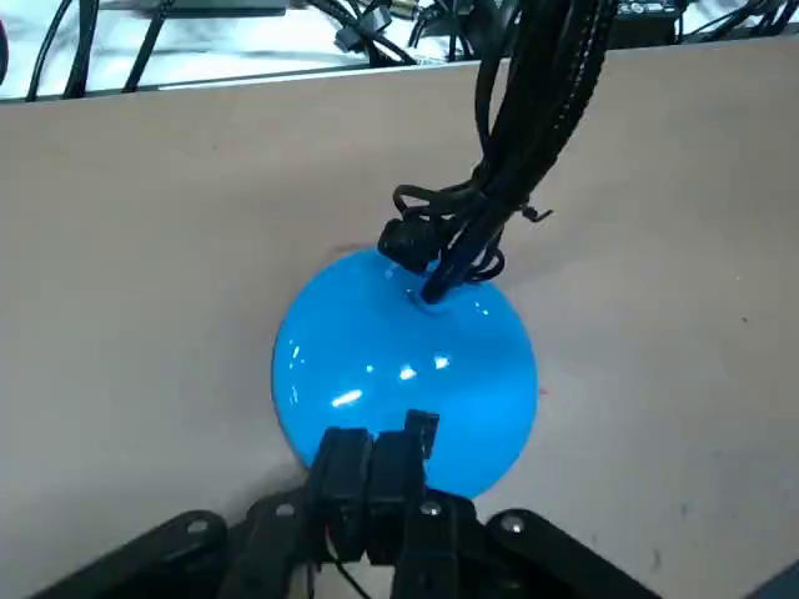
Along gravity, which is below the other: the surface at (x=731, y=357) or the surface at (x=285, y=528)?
The one that's lower is the surface at (x=731, y=357).

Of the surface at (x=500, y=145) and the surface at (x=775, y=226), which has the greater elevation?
Of the surface at (x=500, y=145) and the surface at (x=775, y=226), the surface at (x=500, y=145) is higher.

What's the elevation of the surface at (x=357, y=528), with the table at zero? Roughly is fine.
Measured up from the table, the surface at (x=357, y=528) is at 12 cm.

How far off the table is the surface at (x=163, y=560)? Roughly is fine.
The surface at (x=163, y=560) is 14 cm above the table.

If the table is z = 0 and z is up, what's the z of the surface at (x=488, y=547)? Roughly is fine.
Measured up from the table, the surface at (x=488, y=547) is at 14 cm.

